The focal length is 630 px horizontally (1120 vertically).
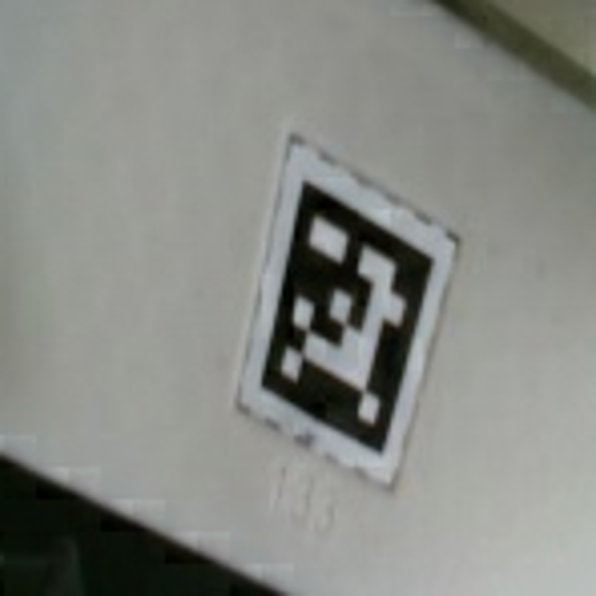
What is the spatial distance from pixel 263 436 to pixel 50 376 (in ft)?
0.10

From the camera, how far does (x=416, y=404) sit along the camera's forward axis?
94 mm

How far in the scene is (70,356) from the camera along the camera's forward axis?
0.09 metres

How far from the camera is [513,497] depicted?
9.8cm

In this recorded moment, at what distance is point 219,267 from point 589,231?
52 millimetres

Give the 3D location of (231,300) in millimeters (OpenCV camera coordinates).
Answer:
(-9, 0, 91)

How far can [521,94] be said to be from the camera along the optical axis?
83 mm

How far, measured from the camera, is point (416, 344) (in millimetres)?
92

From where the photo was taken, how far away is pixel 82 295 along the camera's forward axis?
0.09 m

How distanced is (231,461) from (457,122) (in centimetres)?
4.4

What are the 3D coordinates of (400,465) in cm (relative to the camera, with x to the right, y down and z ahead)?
(1.6, 1.4, 9.7)

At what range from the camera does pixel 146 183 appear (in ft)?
0.29

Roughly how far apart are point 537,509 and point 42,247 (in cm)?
7.6

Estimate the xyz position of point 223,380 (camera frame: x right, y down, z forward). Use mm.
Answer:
(-11, 7, 94)

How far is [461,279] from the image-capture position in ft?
0.29

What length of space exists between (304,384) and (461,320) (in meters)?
0.02

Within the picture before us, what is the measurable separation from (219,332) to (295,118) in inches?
0.83

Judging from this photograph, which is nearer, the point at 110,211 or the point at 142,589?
the point at 110,211

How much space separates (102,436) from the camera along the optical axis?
0.318ft
